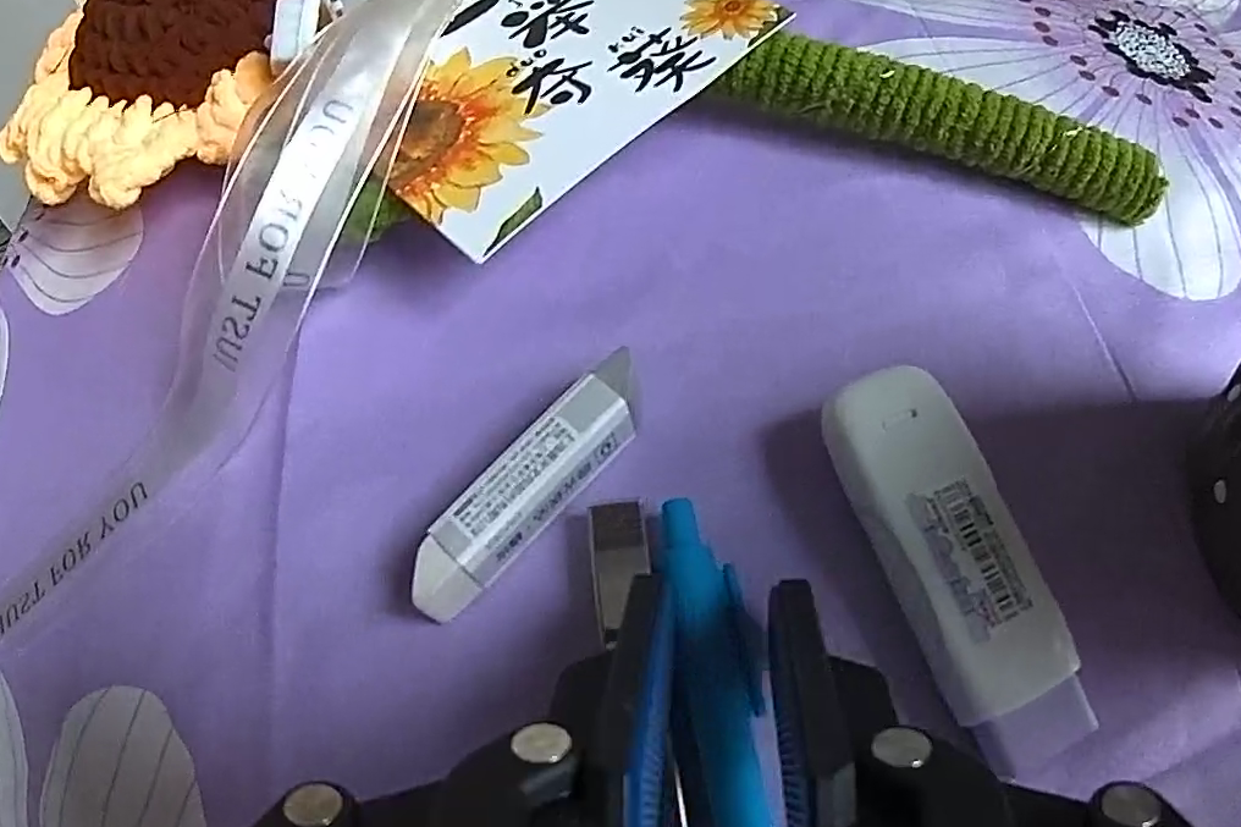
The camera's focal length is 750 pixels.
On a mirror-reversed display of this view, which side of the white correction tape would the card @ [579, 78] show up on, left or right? right
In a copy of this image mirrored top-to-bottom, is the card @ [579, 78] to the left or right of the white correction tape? left
